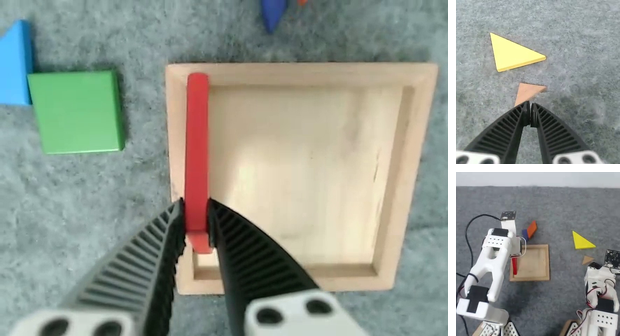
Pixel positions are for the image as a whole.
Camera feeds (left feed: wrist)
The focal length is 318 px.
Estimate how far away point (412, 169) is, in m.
0.143
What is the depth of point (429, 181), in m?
0.155
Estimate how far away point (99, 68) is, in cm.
13.1
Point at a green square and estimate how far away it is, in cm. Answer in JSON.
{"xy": [78, 110], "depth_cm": 12.6}
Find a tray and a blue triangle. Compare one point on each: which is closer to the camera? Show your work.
Tray: at (414, 175), depth ≈ 14.4 cm
Blue triangle: at (17, 63), depth ≈ 12.2 cm
Comparison: 12.2 < 14.4
Closer to the camera: blue triangle
